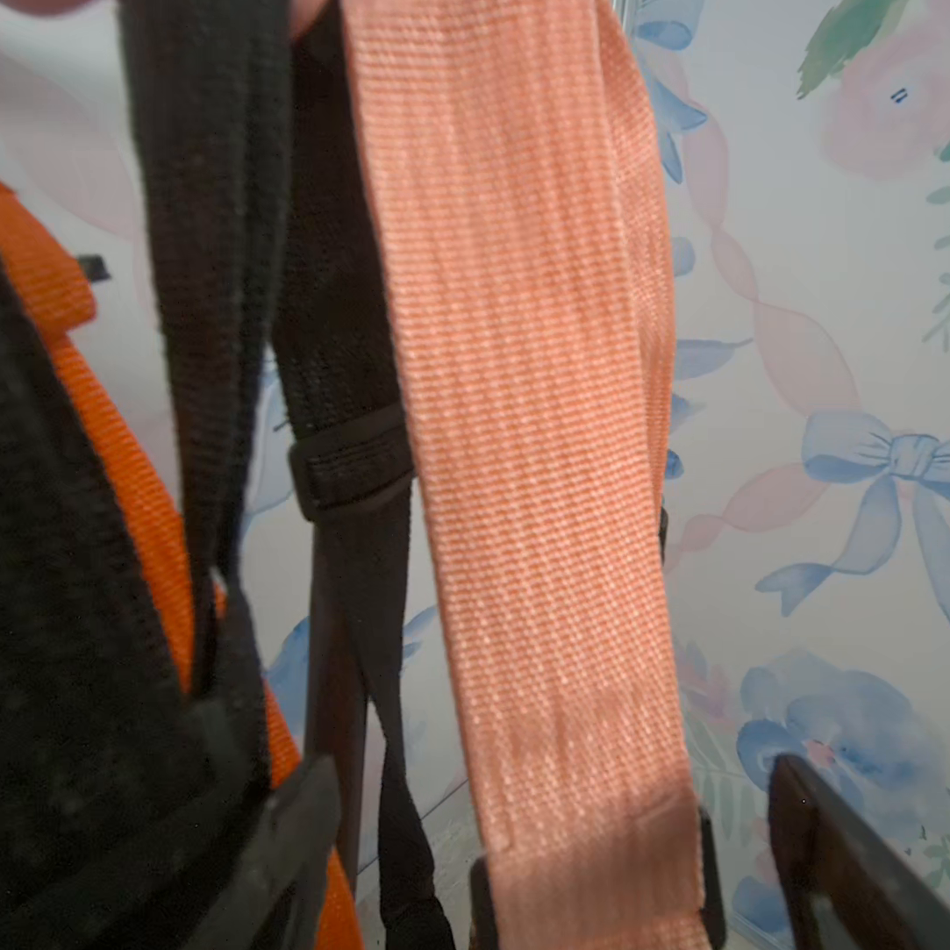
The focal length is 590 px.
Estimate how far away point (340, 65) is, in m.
0.098
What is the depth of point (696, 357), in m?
0.485
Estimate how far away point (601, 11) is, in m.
0.101
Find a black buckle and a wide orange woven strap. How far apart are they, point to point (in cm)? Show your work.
Black buckle: at (341, 435), depth ≈ 12.2 cm
Wide orange woven strap: at (505, 128), depth ≈ 9.2 cm
Difference in the image plane ≈ 5.8 cm
Depth difference = 12.2 - 9.2 = 3.0 cm
Total distance = √(difference in the image plane² + depth difference²) = √(5.8² + 3.0²) = 6.5 cm
